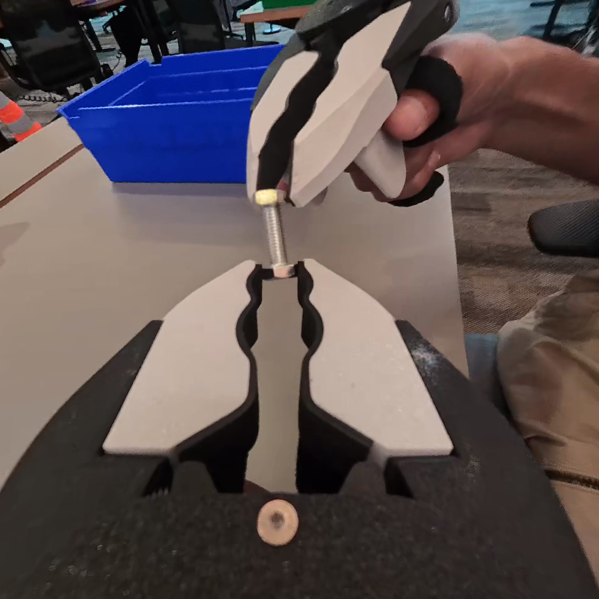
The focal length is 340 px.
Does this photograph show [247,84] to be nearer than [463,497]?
No

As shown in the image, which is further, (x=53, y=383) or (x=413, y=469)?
(x=53, y=383)

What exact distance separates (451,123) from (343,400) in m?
0.140

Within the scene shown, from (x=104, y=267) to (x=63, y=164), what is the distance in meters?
0.321

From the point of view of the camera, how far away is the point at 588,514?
0.254m

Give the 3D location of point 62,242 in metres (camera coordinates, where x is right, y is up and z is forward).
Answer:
(-0.277, 0.068, 0.374)

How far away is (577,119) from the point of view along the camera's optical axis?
0.775 ft

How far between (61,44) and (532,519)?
319.3cm

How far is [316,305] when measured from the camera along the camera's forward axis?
0.101m

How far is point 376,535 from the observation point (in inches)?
1.95

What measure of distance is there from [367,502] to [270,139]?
131 mm

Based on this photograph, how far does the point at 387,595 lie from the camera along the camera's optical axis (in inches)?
1.75

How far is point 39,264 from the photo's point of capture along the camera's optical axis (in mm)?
351

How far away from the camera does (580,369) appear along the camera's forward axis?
0.318 meters

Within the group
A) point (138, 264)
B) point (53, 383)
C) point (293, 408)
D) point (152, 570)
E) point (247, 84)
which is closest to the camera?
point (152, 570)

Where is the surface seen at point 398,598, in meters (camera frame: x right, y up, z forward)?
(0.012, -0.037, 0.044)

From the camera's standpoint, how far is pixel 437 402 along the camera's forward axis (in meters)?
0.074

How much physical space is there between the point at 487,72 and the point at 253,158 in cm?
13.8

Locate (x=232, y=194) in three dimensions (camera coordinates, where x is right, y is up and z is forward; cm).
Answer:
(-8.4, 13.2, 40.7)

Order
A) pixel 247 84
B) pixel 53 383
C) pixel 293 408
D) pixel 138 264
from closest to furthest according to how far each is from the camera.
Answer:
1. pixel 293 408
2. pixel 53 383
3. pixel 138 264
4. pixel 247 84

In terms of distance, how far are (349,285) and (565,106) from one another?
9.06 inches

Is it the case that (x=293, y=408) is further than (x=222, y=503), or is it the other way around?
(x=293, y=408)

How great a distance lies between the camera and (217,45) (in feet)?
6.096
